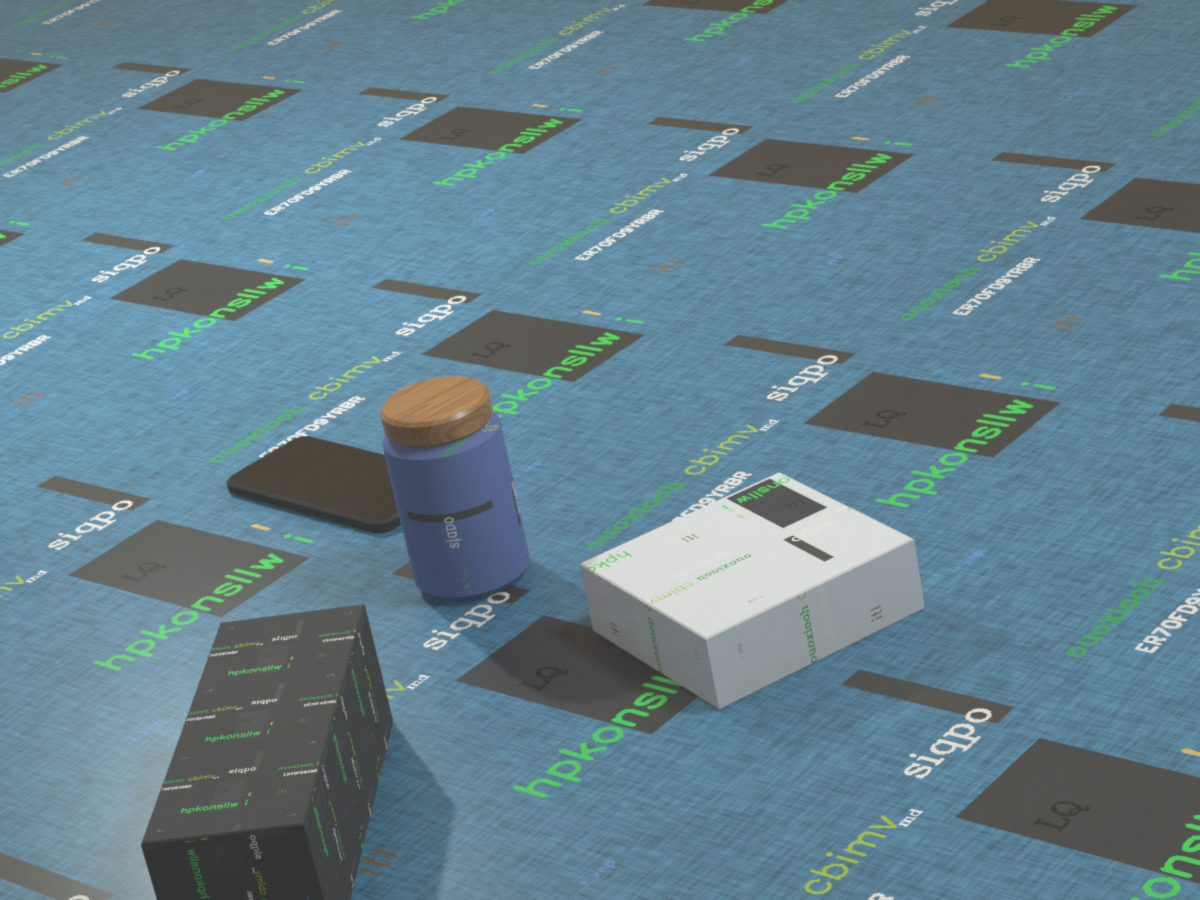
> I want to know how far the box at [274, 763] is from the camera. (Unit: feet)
Close to 4.5 feet.
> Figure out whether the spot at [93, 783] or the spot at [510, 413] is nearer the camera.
Looks like the spot at [93, 783].
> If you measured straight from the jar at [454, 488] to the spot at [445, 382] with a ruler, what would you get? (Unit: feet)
Best guess: 0.2 feet.
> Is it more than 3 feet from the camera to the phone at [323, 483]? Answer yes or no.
yes
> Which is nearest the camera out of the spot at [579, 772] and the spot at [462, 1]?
the spot at [579, 772]
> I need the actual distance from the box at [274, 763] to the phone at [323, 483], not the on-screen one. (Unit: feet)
About 1.4 feet apart.
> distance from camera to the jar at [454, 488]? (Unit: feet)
I'd say 5.2 feet.
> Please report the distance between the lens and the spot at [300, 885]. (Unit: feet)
The spot at [300, 885] sits about 4.4 feet away.
